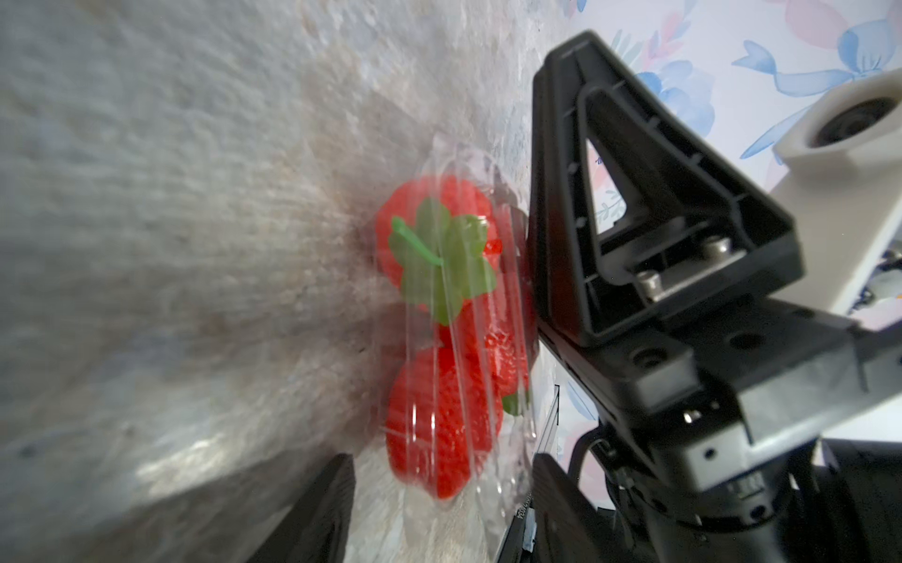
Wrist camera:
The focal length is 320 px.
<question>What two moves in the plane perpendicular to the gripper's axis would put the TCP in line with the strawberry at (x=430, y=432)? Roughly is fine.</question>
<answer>Left: 0 centimeters, up: 1 centimeter.</answer>
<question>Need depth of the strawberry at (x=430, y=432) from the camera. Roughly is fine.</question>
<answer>Roughly 9 centimeters.</answer>
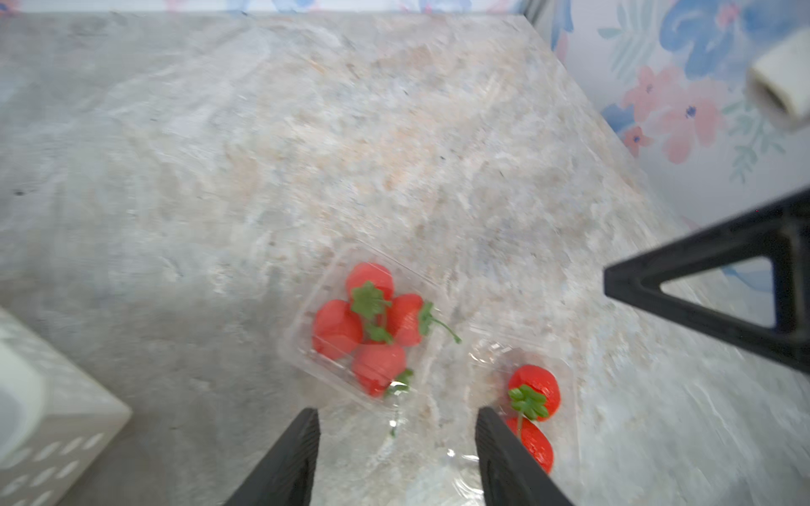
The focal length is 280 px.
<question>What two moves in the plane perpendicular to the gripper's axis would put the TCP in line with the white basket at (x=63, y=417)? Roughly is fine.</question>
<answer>Left: 16 centimeters, down: 4 centimeters.</answer>
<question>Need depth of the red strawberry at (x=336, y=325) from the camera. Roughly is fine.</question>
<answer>Roughly 21 centimeters.</answer>
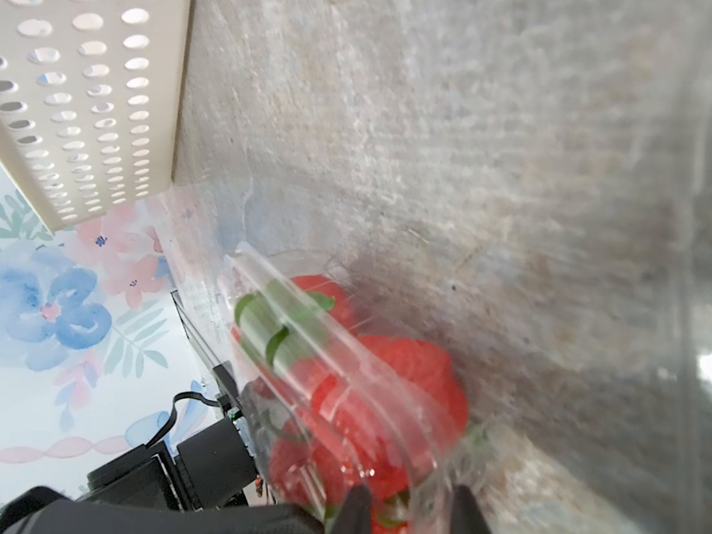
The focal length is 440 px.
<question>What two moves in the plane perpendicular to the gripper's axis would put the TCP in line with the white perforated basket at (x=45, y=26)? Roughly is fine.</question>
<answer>Left: 13 centimeters, up: 9 centimeters.</answer>
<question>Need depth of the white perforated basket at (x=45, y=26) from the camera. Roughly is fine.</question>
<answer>Roughly 15 centimeters.</answer>
